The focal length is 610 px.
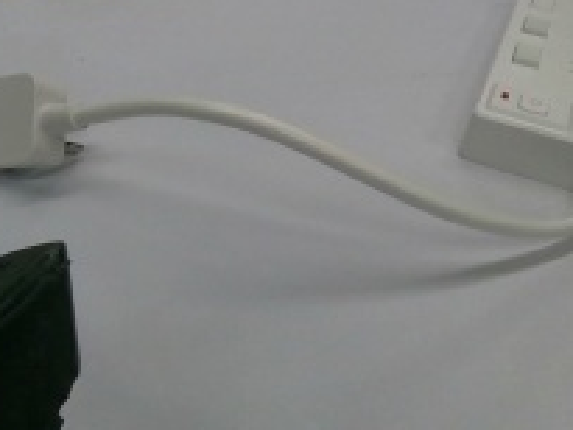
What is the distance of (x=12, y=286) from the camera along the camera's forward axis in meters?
0.076

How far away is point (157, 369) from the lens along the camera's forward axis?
187mm

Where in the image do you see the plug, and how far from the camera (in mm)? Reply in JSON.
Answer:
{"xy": [20, 118], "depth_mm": 235}

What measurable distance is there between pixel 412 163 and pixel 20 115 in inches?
6.67

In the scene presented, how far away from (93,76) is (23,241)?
0.128 meters

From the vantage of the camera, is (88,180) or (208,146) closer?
(88,180)

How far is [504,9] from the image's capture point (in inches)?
17.31

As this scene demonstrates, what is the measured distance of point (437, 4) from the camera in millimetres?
439

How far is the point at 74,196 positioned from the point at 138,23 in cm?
16.9

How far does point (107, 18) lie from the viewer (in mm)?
377

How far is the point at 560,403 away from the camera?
18.9 centimetres

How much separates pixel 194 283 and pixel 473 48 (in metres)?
0.261

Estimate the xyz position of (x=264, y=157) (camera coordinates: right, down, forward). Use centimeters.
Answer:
(-1.0, -2.6, 27.8)

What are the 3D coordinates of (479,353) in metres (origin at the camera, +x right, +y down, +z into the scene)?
(0.064, 0.046, 0.202)

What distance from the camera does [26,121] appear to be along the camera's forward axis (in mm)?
234

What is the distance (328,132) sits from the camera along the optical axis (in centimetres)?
29.8

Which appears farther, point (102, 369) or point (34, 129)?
point (34, 129)

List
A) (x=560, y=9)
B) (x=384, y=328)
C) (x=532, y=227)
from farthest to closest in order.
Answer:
1. (x=560, y=9)
2. (x=532, y=227)
3. (x=384, y=328)
